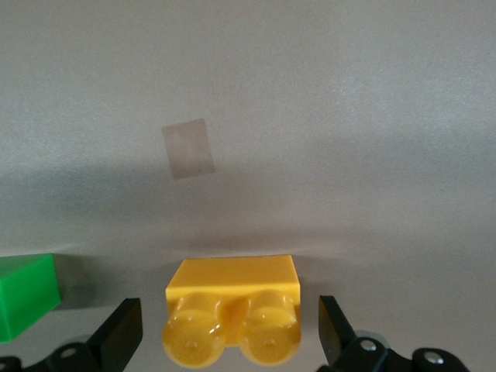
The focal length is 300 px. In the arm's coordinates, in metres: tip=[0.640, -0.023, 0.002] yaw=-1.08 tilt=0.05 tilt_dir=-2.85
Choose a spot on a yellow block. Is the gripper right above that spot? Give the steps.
Yellow block: pixel (232, 306)
Spot straight below the gripper: (231, 302)
Offset right in the image ~ 0.003 m
Offset up in the image ~ 0.012 m
Image right, in the arm's axes = (cos(yaw), sin(yaw)) = (cos(-1.08), sin(-1.08)) = (0.471, -0.882)
Image up, in the arm's axes = (-sin(yaw), cos(yaw)) = (0.882, 0.471)
Move = offset right * image right + offset up * image up = 0.003 * (0.471, -0.882) + 0.012 * (0.882, 0.471) = (0.012, 0.003) m
New position = tip + move = (0.640, -0.023) + (0.012, 0.003) = (0.652, -0.020) m
Length of the move = sqrt(0.012**2 + 0.003**2) = 0.012 m
Lined up (within 0.02 m)? 0.012 < 0.02, so yes
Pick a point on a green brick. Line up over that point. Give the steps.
Green brick: pixel (27, 294)
Spot straight below the gripper: (231, 302)
Offset right in the image ~ -0.102 m
Offset up in the image ~ 0.013 m
Image right, in the arm's axes = (cos(yaw), sin(yaw)) = (cos(-1.08), sin(-1.08)) = (0.471, -0.882)
Image up, in the arm's axes = (-sin(yaw), cos(yaw)) = (0.882, 0.471)
Move = offset right * image right + offset up * image up = -0.102 * (0.471, -0.882) + 0.013 * (0.882, 0.471) = (-0.037, 0.096) m
New position = tip + move = (0.640, -0.023) + (-0.037, 0.096) = (0.603, 0.073) m
Length of the move = sqrt((-0.037)**2 + 0.096**2) = 0.103 m
Lined up already (within 0.02 m)? 0.103 >= 0.02, so no
